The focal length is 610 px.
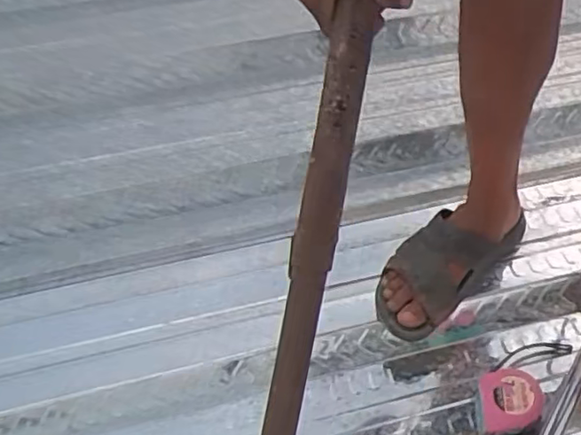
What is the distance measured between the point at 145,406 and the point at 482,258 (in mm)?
474

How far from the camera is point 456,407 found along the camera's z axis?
2.378 feet

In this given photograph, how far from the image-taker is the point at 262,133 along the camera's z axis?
3.502ft

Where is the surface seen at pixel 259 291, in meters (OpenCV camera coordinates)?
(-0.037, 0.103, 0.849)

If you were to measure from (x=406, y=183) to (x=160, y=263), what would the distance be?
1.313 feet

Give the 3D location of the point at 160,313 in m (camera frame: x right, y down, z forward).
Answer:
(-0.171, 0.136, 0.887)

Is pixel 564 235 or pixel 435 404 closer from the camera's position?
pixel 435 404

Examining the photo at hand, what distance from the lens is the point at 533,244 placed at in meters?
0.825

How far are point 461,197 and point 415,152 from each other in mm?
111

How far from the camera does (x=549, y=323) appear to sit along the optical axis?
77.4 cm

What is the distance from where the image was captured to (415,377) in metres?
0.769

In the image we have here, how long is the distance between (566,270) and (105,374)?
0.629 metres

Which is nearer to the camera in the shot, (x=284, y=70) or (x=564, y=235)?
(x=564, y=235)

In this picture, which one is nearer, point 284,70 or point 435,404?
point 435,404

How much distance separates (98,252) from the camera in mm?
1016

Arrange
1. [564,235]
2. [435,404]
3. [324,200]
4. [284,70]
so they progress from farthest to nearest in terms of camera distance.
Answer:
[284,70]
[564,235]
[435,404]
[324,200]

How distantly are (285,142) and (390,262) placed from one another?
0.321m

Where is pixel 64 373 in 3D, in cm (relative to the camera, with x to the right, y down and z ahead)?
(-28.5, 20.9, 85.7)

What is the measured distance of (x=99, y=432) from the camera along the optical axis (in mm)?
811

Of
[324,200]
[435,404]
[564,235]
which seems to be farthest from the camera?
[564,235]

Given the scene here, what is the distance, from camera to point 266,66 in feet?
3.981

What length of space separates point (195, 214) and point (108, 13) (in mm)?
574

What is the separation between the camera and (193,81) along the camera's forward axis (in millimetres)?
1227
